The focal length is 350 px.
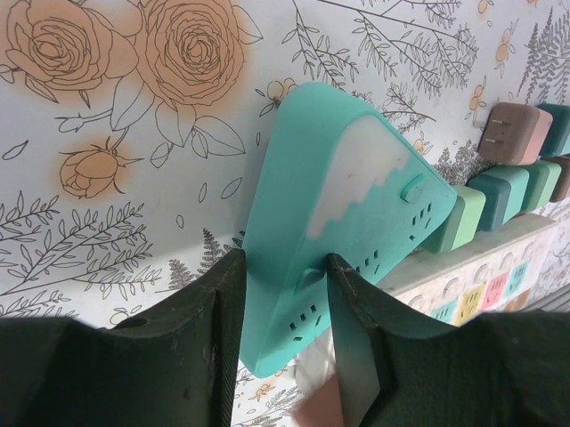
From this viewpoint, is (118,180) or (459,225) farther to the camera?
(459,225)

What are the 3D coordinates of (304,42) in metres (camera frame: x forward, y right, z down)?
(0.148, 0.010, -0.074)

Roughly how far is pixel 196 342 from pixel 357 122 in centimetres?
8.2

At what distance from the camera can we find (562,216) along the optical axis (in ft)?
1.437

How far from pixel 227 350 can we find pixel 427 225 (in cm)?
14.3

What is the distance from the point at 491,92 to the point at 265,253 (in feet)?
0.692

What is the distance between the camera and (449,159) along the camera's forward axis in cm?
24.5

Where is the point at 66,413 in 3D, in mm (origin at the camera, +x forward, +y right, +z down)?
(36, -22, 21)

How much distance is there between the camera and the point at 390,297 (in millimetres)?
93

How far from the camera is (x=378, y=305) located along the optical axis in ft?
0.283

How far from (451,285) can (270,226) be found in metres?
0.177

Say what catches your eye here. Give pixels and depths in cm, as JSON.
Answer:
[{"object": "teal socket", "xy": [338, 205], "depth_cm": 13.2}]

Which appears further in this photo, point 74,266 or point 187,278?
point 187,278

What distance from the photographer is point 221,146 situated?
5.72 inches

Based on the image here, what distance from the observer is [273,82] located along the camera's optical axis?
0.148 m

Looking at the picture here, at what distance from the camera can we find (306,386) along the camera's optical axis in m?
0.218

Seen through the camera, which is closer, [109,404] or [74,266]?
[109,404]

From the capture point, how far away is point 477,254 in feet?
0.852
